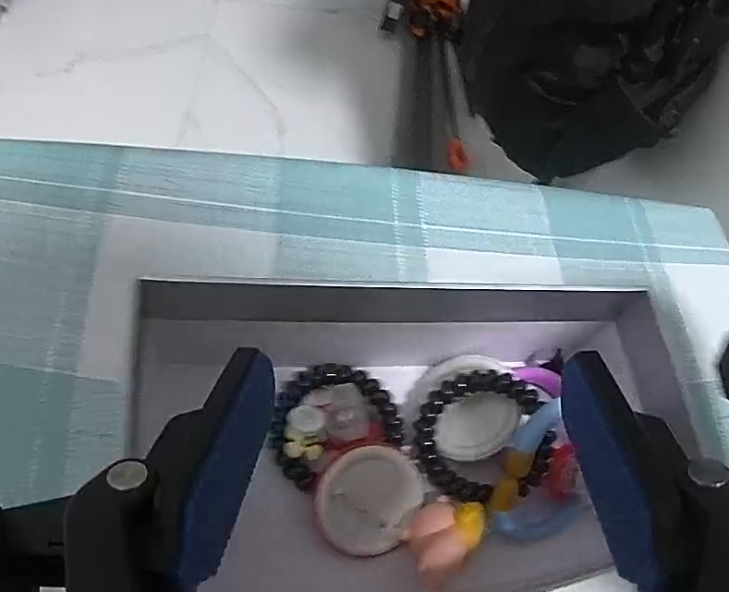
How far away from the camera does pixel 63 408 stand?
0.187 m

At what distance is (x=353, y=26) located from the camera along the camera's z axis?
1019mm

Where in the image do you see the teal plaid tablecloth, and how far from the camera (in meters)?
[28, 295], 0.202 meters

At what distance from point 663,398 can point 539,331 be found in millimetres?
56

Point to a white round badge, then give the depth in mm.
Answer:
(368, 500), 191 mm

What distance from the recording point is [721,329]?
27.9 cm

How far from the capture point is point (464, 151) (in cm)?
87.3

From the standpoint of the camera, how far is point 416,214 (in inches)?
10.72

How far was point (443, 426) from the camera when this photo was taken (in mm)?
211

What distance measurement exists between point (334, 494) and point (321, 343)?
0.053 m

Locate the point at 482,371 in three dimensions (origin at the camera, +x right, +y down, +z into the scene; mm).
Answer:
(44, 29, 212)

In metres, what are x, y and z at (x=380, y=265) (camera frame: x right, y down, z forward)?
(0.007, -0.014, 0.254)

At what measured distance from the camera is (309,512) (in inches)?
7.50

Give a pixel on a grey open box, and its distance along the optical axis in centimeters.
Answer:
[195,322], 17.9 centimeters

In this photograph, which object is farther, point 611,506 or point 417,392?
point 417,392

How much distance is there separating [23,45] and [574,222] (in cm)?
96.0

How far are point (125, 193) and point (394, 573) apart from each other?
0.191m

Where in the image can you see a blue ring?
(530, 502)

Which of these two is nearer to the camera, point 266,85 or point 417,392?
point 417,392

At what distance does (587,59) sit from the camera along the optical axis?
1.308ft
